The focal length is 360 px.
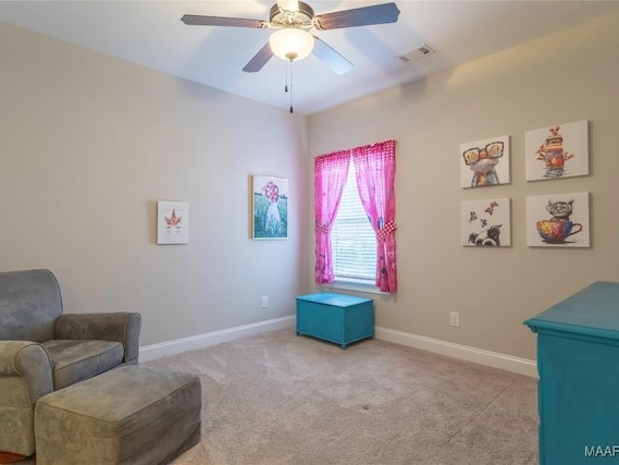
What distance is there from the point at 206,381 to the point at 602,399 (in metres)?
2.48

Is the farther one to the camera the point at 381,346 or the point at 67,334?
the point at 381,346

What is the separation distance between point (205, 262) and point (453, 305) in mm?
2483

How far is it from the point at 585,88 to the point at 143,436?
11.8 ft

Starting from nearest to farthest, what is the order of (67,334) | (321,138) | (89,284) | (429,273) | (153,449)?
(153,449) < (67,334) < (89,284) < (429,273) < (321,138)

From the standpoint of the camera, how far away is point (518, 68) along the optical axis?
9.68ft

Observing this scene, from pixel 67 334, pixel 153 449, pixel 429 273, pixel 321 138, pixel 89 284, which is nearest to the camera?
pixel 153 449

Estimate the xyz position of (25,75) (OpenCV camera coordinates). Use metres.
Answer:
(-2.16, -1.19, 2.69)

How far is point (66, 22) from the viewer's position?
2.61 metres

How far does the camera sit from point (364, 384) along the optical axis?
107 inches

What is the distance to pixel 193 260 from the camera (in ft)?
11.8

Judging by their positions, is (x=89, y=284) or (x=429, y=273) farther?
(x=429, y=273)

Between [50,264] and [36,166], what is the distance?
77 cm

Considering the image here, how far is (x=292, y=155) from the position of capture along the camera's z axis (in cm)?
450

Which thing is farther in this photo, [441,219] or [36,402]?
[441,219]

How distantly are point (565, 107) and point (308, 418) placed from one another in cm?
293

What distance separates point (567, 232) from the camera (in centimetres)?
270

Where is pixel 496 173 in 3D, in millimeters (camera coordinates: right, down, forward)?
(1600, -502, 3052)

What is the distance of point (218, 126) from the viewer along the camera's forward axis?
3788mm

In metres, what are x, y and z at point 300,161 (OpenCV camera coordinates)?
(-0.11, -0.92, 4.60)

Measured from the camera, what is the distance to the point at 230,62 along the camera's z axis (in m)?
3.18

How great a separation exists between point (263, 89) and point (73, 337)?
287 cm

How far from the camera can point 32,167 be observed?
8.91 ft
